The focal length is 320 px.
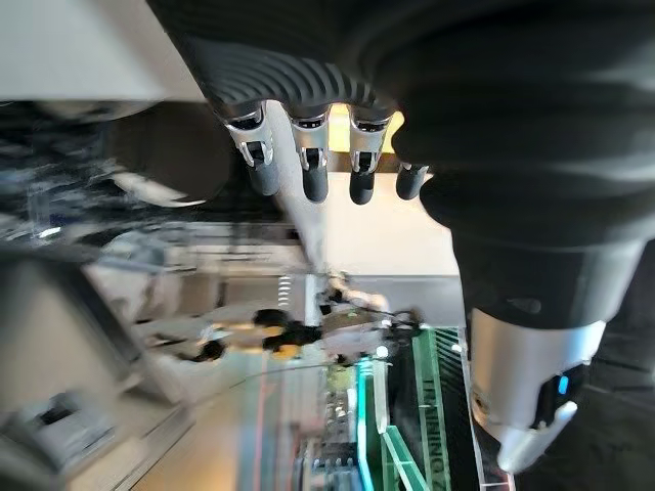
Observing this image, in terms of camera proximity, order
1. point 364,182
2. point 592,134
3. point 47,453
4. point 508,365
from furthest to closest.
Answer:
point 47,453 > point 364,182 > point 508,365 > point 592,134

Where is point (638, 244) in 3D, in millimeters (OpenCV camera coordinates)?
(49, -3, 51)

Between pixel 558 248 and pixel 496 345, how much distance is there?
26 mm

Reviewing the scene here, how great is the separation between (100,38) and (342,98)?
0.133 meters

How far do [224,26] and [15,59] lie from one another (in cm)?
16.0

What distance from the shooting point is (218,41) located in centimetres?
6.6

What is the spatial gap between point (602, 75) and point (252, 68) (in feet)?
0.211

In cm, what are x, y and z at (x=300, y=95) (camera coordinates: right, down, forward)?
(-0.8, -4.1, 7.9)

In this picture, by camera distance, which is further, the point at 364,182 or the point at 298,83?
the point at 364,182

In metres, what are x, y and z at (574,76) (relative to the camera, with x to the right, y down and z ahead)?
(0.031, -0.024, 0.041)

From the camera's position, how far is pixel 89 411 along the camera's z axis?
31.8 centimetres

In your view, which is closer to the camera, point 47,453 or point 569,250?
point 569,250

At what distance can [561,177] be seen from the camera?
4.8cm

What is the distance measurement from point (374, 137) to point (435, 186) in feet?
0.319

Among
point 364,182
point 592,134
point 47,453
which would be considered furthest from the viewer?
point 47,453

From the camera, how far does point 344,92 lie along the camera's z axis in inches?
3.06

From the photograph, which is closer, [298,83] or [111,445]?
[298,83]

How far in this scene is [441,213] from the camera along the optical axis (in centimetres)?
6.3

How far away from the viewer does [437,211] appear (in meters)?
0.064

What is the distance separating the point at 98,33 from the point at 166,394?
471 mm

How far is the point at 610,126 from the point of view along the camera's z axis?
4.3 cm

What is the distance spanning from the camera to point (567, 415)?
0.074 meters

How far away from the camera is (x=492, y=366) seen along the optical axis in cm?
7.2
